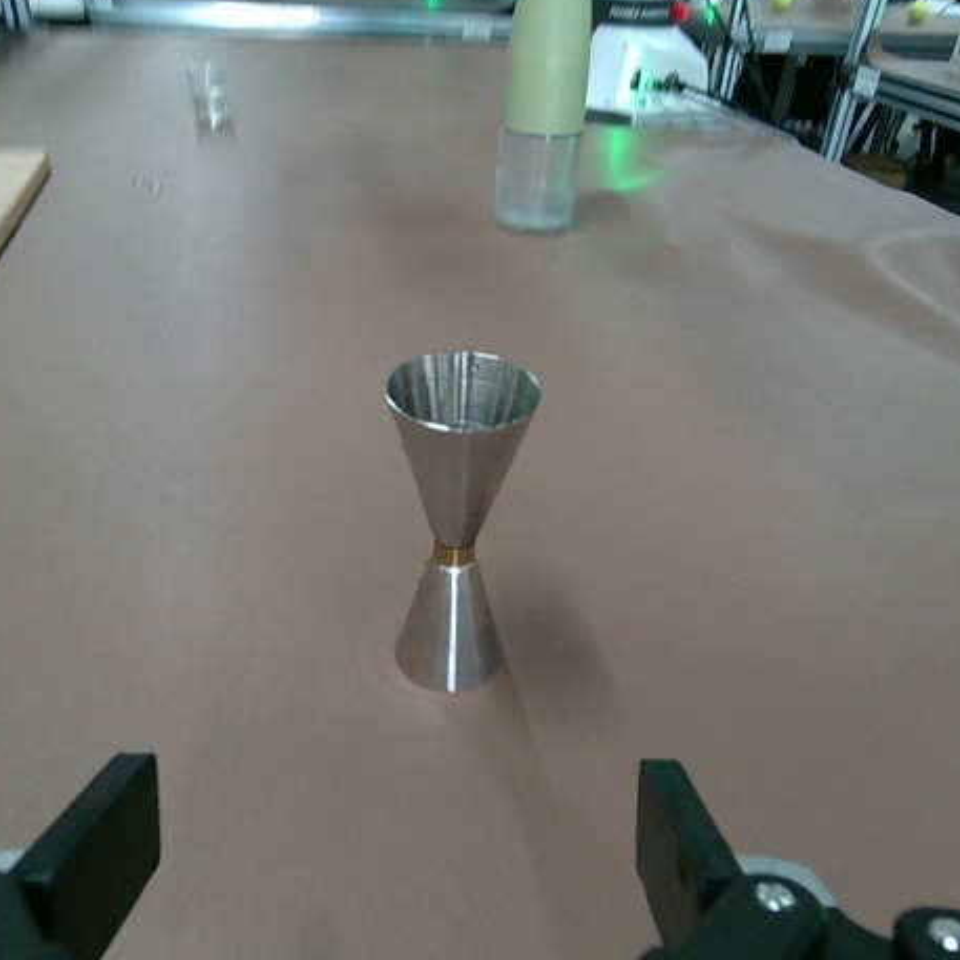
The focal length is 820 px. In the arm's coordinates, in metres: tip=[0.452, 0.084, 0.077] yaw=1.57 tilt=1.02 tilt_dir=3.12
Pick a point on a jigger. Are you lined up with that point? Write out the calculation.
Jigger: pixel (461, 404)
Where the gripper would land if lowered straight down: below the image
Gap right in the image ≈ 0.014 m
Gap up in the image ≈ 0.131 m
Image right, in the arm's axes = (cos(yaw), sin(yaw)) = (cos(1.57), sin(1.57)) = (0.001, 1.000)
Image up, in the arm's axes = (-sin(yaw), cos(yaw)) = (-1.000, 0.001)
Move = gap right × image right + gap up × image up = 0.014 × (0.001, 1.000) + 0.131 × (-1.000, 0.001) = (-0.131, 0.014) m
New position = tip + move = (0.452, 0.084) + (-0.131, 0.014) = (0.321, 0.098) m
Distance to move = √((-0.131)² + 0.014²) = 0.132 m
Lined up (within 0.02 m)? 0.132 ≥ 0.02, so no
